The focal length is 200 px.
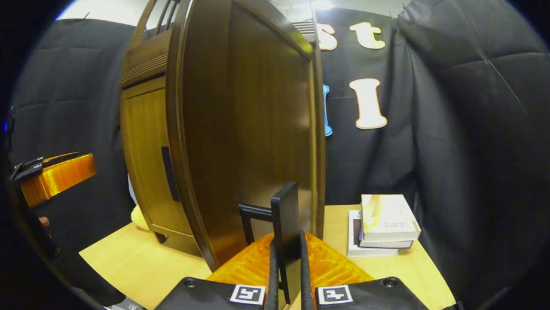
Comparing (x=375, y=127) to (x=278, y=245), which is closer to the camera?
(x=278, y=245)

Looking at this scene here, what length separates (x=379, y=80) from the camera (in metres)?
0.87

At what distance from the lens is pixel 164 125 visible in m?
0.41

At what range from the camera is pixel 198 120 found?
11.1 cm

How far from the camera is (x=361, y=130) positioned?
92.6 cm

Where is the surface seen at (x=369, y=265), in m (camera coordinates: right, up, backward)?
(0.260, -0.361, -0.413)

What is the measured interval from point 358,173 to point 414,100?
551 mm

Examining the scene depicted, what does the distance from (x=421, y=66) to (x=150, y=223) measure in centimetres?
140.3

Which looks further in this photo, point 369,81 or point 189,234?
point 369,81

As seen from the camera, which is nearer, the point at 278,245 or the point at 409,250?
the point at 278,245

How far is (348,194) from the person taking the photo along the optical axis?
3.284 ft

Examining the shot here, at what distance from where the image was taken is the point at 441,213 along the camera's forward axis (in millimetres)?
561

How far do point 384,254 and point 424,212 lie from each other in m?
0.47

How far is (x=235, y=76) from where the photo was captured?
0.14 meters

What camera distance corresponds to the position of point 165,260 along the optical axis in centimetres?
46.5

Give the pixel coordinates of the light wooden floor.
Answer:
(146, 267)

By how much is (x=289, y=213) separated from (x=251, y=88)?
0.12 m

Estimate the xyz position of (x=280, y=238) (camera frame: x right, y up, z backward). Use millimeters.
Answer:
(3, -58, -108)
